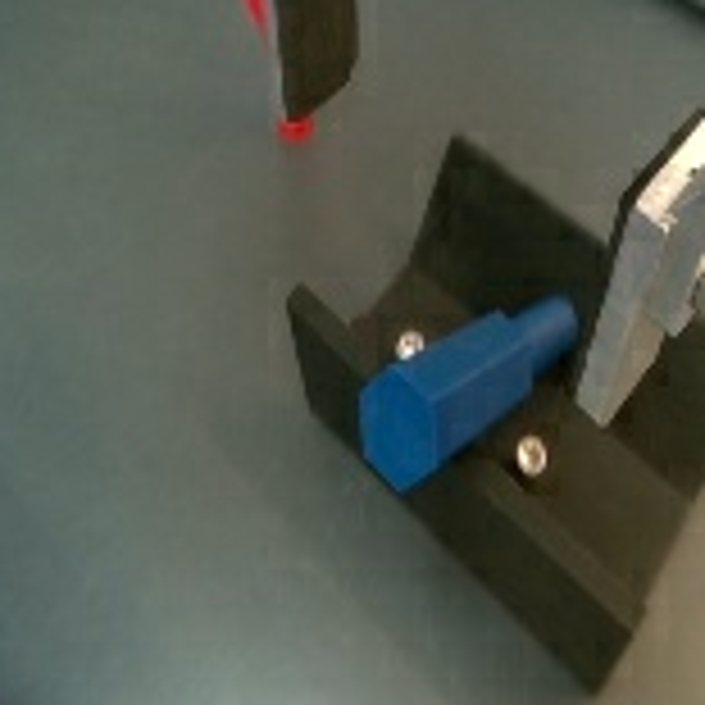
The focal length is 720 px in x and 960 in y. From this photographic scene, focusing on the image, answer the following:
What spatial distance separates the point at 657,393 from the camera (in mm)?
225

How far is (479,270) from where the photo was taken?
0.257 metres

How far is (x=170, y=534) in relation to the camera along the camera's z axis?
0.800 ft

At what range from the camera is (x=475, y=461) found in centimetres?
19.2

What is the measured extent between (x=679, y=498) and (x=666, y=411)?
0.071 ft

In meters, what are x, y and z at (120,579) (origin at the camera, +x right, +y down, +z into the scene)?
(-0.076, 0.056, 0.238)

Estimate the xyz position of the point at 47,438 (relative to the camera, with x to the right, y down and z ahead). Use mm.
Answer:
(-109, 23, 263)

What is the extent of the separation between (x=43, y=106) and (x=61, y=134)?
18 millimetres

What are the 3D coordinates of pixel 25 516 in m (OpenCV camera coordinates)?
(-0.112, 0.042, 0.251)

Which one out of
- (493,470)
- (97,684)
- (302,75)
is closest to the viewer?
(302,75)

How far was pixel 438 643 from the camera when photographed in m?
0.220

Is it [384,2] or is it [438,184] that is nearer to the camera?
[438,184]

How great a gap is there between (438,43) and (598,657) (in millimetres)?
227

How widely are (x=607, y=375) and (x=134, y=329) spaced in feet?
0.675

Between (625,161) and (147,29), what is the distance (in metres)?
0.231

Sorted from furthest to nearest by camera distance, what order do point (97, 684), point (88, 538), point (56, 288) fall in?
1. point (56, 288)
2. point (88, 538)
3. point (97, 684)

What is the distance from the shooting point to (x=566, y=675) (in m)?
0.213

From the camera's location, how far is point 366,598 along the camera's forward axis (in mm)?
228

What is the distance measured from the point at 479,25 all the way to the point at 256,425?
0.186 m

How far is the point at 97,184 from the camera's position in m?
0.315

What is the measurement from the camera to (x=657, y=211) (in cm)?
10.1

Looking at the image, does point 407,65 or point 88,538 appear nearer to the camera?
point 88,538

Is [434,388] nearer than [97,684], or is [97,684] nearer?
[434,388]
